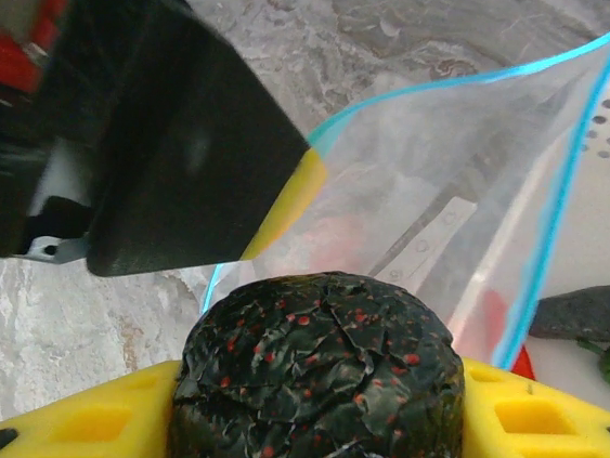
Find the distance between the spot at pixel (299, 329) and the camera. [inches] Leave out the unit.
2.8
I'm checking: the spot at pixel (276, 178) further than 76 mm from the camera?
Yes.
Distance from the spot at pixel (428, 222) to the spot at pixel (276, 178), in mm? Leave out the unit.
240
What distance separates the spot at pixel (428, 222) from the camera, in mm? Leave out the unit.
320
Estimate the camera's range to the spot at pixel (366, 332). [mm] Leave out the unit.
72
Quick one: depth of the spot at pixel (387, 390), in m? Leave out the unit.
0.064
